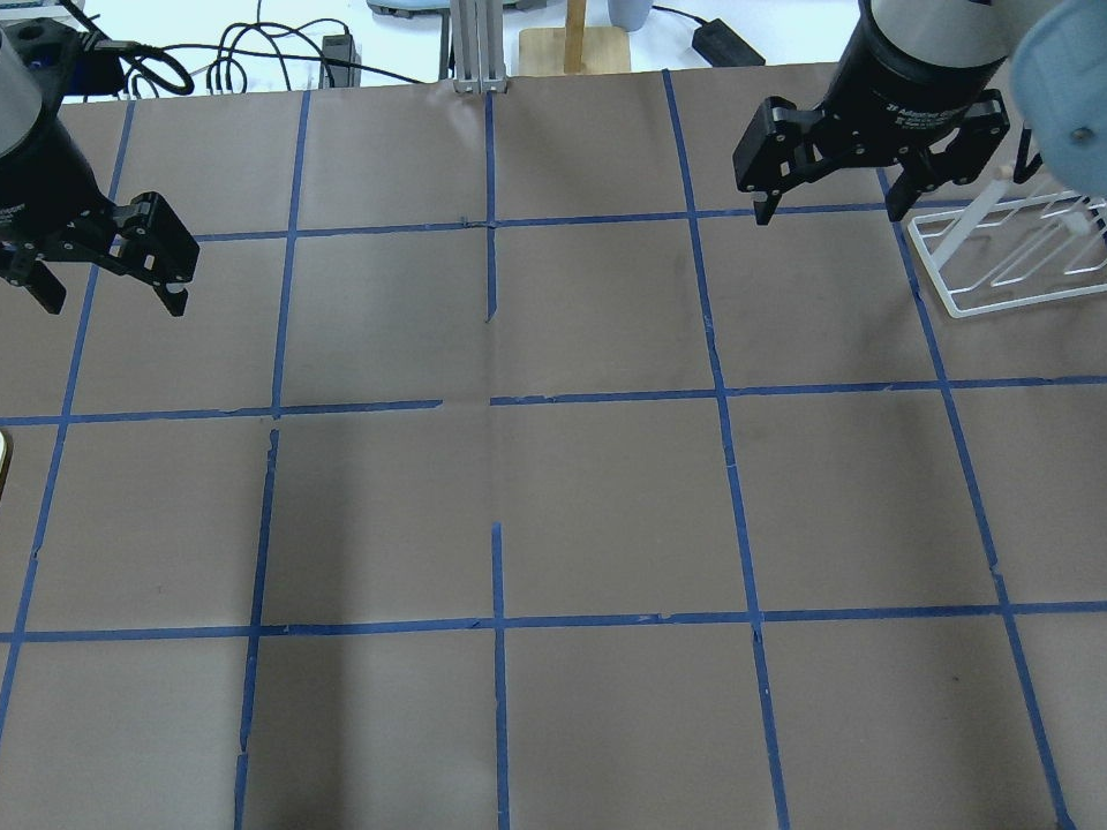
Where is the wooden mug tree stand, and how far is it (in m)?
(574, 48), 1.149 m
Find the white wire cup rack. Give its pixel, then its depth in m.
(985, 257), 0.915 m
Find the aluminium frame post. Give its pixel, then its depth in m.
(479, 60), 1.018 m
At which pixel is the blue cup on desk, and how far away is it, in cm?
(630, 15), 117.9 cm
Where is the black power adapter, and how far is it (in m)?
(714, 40), 1.160 m
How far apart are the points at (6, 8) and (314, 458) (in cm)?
99.3
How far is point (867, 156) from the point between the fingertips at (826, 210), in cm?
7.7
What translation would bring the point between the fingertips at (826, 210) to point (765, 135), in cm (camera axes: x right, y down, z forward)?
-7.4, -2.4, -8.5
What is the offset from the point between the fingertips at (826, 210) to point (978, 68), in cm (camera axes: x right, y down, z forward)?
0.9, -3.2, -15.8
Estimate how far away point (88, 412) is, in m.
0.905
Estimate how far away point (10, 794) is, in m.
0.746
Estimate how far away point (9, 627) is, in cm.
80.8
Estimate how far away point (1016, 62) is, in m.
0.292
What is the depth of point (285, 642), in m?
0.791
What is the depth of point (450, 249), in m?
0.973
